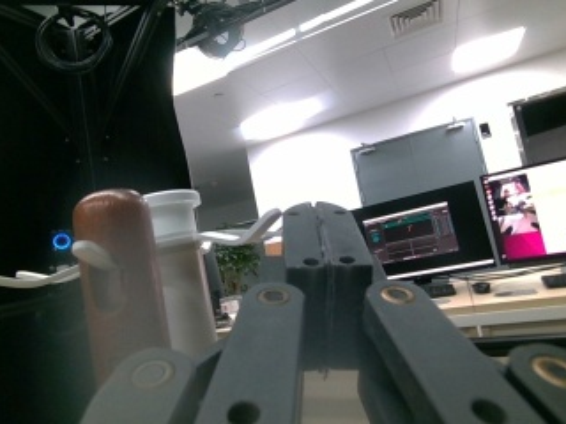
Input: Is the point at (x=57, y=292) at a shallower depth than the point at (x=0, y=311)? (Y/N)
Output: N
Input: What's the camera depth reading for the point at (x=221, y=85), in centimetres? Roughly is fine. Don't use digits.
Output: three hundred sixty-eight centimetres
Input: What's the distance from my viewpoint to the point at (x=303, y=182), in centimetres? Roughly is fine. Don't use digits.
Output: four hundred fifty-six centimetres
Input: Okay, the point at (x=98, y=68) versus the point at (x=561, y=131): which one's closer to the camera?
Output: the point at (x=98, y=68)
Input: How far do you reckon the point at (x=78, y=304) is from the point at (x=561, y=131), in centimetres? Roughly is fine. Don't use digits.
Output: four hundred fifty centimetres
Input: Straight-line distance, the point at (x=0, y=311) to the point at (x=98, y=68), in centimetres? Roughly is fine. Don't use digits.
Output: ninety-two centimetres
